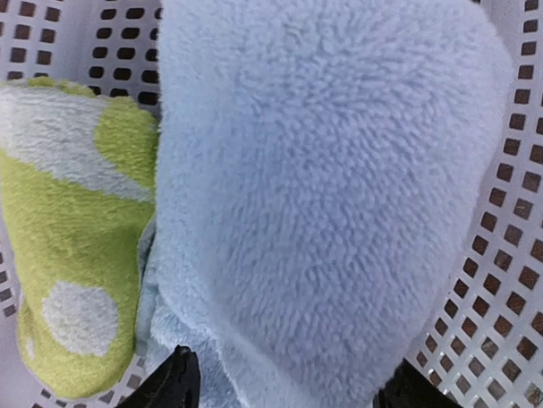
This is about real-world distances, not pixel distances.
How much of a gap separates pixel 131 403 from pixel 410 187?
8.8cm

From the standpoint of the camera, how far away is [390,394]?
0.236 feet

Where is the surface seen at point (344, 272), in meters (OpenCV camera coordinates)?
(0.018, 0.017, 0.074)

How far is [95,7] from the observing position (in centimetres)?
11.8

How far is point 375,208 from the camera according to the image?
0.234 ft

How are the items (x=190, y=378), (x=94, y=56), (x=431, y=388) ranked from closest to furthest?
(x=431, y=388) < (x=190, y=378) < (x=94, y=56)

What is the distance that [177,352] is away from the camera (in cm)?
8.5

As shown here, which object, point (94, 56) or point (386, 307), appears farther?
point (94, 56)

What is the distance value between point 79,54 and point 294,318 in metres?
0.16

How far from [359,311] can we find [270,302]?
2.3 centimetres

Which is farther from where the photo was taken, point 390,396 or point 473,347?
point 473,347

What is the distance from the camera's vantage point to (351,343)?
7.4cm

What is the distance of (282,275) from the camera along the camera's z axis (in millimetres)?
77

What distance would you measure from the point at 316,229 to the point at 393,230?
0.02 meters

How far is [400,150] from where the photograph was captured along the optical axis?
0.223 feet

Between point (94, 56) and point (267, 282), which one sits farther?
point (94, 56)

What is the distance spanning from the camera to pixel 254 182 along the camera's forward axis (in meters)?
0.08

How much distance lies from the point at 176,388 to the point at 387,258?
7.1 centimetres

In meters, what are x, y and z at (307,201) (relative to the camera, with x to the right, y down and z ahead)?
(0.009, -0.001, 0.074)

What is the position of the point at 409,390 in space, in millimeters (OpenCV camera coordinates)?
(36, 49, 63)

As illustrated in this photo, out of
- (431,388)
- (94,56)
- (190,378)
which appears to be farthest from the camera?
(94,56)

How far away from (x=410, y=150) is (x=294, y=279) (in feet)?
0.14

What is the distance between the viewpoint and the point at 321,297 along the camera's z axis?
0.07 m
